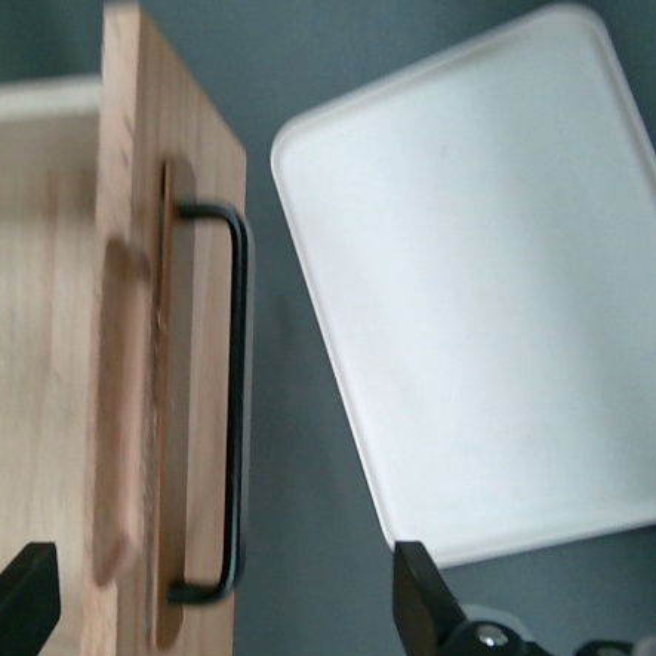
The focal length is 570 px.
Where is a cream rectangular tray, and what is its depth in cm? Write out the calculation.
Pixel: (520, 322)
Edges: (438, 57), (585, 537)
Size in the image = √((585 − 438)² + (537 − 57)²) = 502 px
Real size ≈ 39.4 cm
Distance from the camera = focal length × real size ÷ size in the image = 570 × 39.4 ÷ 502 = 44.7 cm
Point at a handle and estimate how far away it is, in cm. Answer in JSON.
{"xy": [184, 593], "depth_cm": 22.9}
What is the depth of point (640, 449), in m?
0.416
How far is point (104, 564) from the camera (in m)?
0.202
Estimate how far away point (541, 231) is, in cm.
43.8
